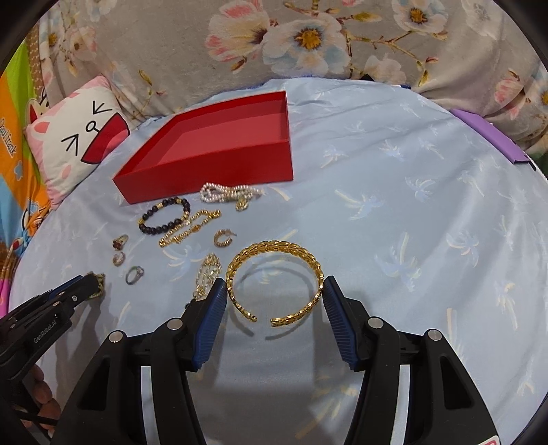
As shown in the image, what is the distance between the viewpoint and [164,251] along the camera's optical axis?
0.189 meters

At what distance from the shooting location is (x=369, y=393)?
0.041m

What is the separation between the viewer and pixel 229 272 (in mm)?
130

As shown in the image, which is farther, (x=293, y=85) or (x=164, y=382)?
(x=293, y=85)

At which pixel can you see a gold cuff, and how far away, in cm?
(274, 281), 15.3 cm

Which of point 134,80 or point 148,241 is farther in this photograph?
point 134,80

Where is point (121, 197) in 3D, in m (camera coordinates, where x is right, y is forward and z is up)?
(-0.256, 0.281, 0.054)

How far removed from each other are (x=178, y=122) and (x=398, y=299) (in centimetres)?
48.8

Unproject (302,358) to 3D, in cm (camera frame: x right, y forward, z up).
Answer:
(1.7, 11.3, -7.9)

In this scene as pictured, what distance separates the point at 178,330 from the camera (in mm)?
67

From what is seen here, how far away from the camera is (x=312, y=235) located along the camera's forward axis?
0.577ft

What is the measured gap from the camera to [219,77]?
469 millimetres

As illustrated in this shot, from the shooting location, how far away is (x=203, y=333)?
7.2 centimetres

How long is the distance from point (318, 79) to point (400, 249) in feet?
1.550

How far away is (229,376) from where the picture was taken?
110mm

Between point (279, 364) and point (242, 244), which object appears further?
point (242, 244)

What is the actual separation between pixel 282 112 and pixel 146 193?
0.295 m

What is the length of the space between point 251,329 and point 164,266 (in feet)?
0.338
